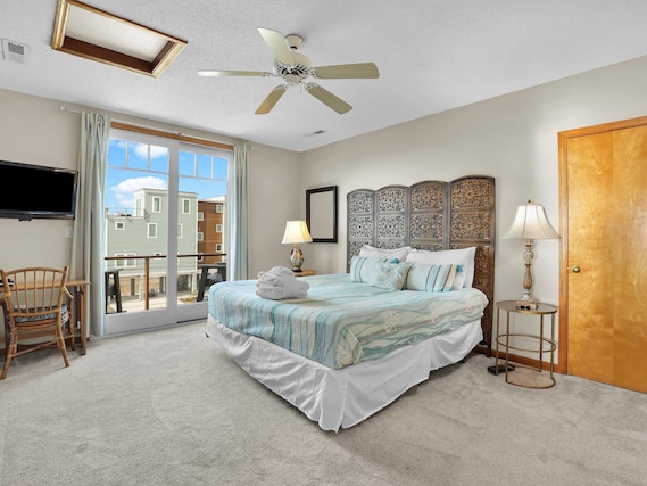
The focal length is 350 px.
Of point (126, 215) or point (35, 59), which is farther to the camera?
point (126, 215)

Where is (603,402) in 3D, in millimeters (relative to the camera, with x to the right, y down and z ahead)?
(2125, 1209, 2596)

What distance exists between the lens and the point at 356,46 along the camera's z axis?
2733 millimetres

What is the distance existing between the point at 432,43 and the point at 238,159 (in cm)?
350

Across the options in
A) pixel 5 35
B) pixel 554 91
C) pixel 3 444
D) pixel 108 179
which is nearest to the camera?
pixel 3 444

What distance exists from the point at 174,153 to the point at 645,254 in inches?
208

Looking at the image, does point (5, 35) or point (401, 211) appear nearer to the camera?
point (5, 35)

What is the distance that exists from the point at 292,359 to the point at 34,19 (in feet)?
9.77

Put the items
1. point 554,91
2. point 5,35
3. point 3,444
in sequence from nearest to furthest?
1. point 3,444
2. point 5,35
3. point 554,91

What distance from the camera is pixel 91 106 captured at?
13.9 feet

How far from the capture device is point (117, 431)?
2288mm

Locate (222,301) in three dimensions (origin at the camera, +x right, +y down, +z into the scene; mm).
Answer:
(-986, 569, 3482)

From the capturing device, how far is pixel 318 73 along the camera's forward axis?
253 centimetres

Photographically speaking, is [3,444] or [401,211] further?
[401,211]

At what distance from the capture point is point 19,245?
3.89 meters

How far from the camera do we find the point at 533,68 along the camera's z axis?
3.03 m

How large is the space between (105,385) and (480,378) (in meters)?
3.22

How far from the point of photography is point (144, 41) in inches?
114

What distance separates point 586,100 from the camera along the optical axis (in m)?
3.07

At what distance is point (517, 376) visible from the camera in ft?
10.2

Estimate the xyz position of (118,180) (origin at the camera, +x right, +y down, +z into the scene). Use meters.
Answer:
(-2.57, -0.79, 4.53)

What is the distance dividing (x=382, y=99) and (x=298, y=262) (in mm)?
2562

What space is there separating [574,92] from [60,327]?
5.28 meters
